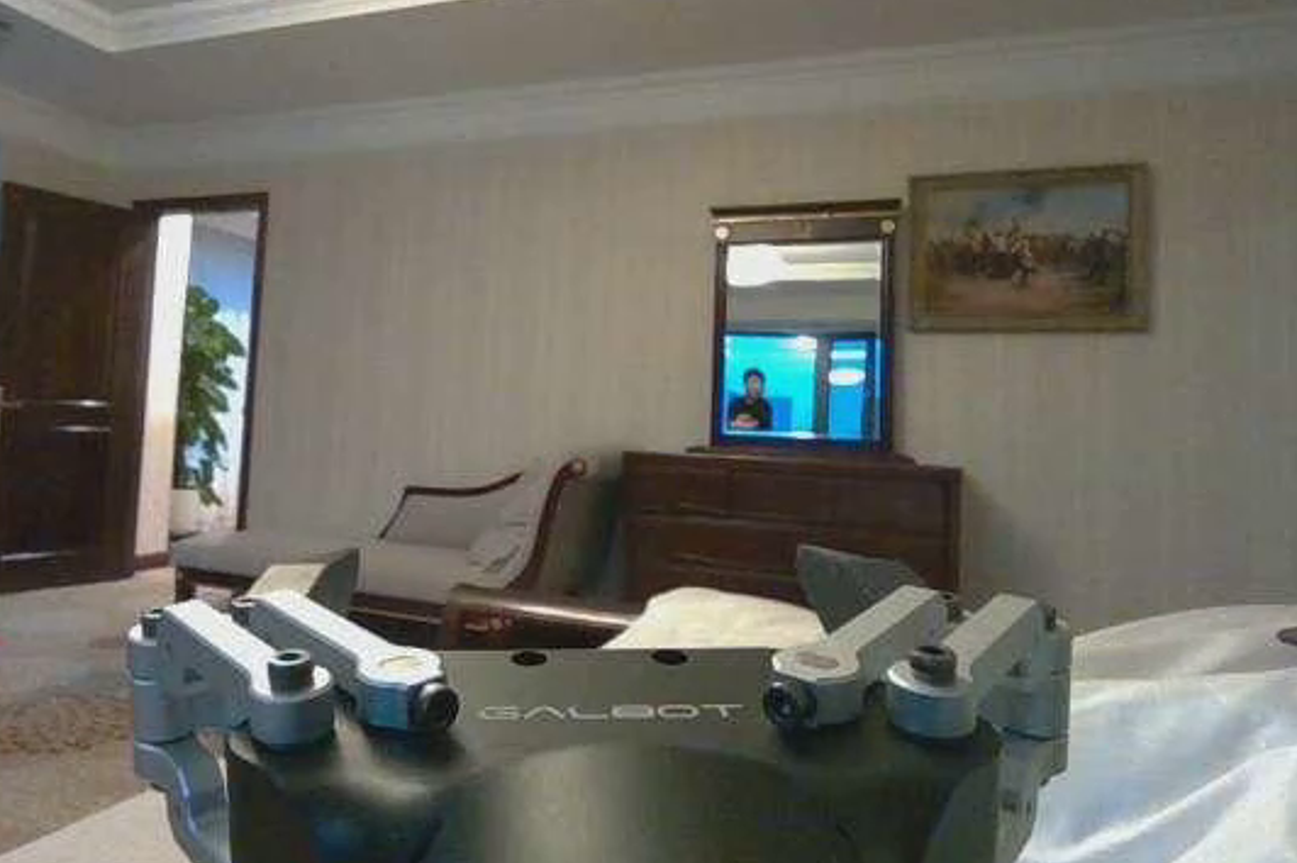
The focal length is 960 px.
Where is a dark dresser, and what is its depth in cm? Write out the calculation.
Pixel: (710, 518)
Endpoints: (620, 526), (959, 526)
Size in pixels = 959 − 620 = 339 px
Real size ≈ 113.6 cm
Distance = focal length × real size / size in pixels = 960 × 113.6 / 339 = 321.7 cm
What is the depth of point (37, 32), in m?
3.859
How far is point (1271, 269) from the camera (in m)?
3.199
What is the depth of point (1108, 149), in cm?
342.1
